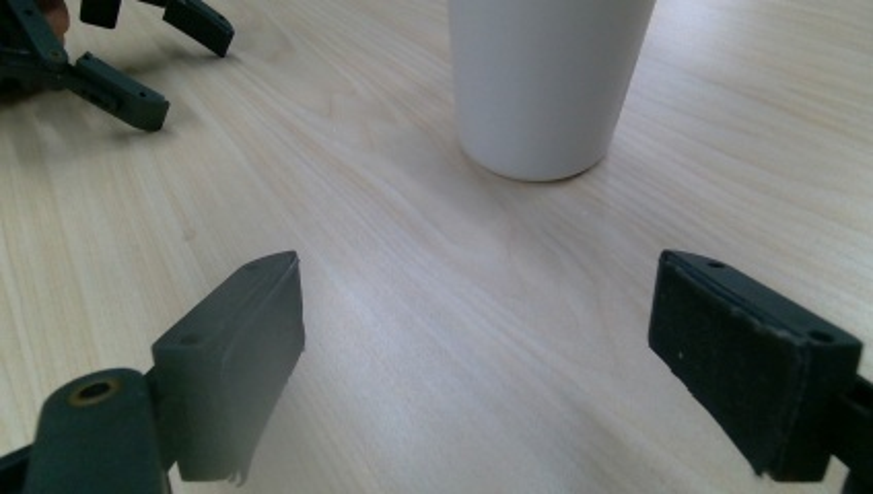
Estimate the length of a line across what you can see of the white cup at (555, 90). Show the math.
Real size ≈ 6.6 cm
Endpoints: (454, 90), (626, 90)
Size in pixels = 626 − 454 = 172 px
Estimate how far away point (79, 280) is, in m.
0.174
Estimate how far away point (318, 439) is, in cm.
12.9
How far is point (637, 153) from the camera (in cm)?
20.0
